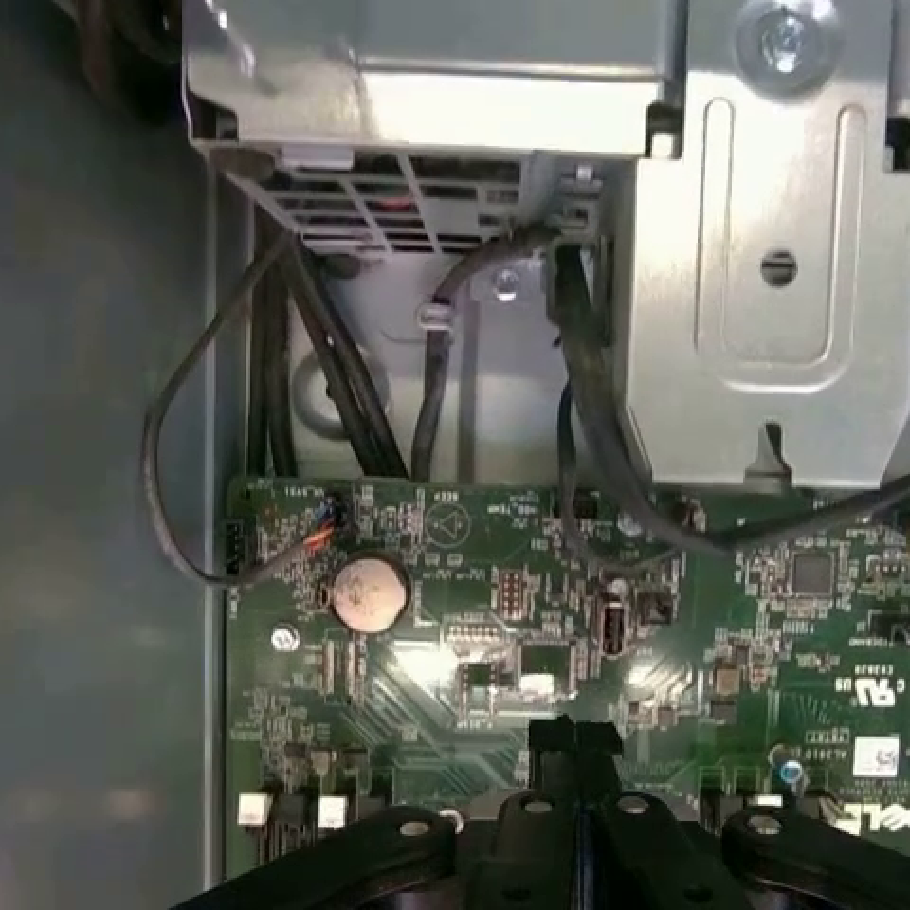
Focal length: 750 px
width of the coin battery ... 23 millimetres
